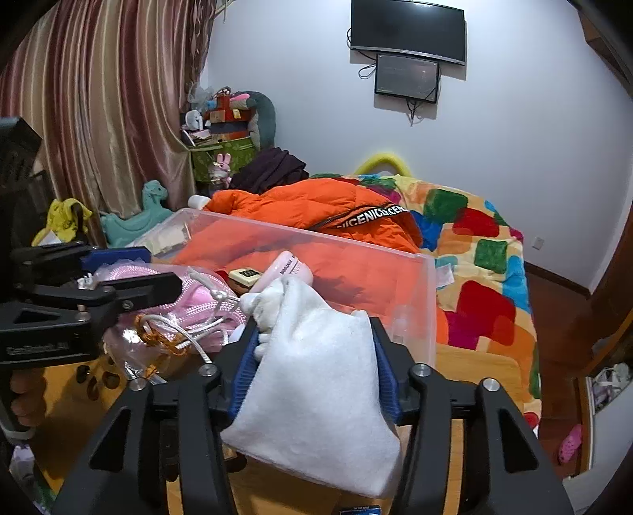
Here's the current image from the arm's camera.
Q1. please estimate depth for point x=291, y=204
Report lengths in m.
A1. 0.336

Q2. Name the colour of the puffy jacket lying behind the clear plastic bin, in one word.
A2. Orange

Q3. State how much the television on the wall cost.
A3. Can't tell from the photo.

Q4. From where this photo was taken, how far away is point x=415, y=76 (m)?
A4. 1.050

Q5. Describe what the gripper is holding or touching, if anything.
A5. The gripper is holding a white piece of fabric between its jaws.

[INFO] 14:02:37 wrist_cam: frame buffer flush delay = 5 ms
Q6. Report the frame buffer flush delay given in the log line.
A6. 5 ms

